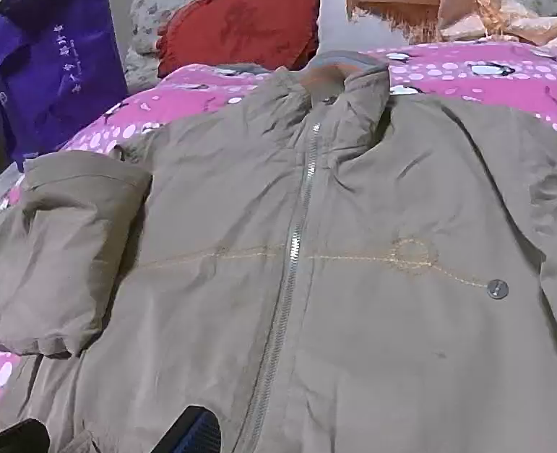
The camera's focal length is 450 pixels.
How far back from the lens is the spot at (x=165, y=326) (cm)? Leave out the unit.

30

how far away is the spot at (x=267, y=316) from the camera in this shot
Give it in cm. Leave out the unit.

29

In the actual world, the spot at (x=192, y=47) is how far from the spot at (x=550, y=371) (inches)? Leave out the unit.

37

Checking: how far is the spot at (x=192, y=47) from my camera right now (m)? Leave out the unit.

0.94

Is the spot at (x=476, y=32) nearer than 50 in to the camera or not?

Yes.

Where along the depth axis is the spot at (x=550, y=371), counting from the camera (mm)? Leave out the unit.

208

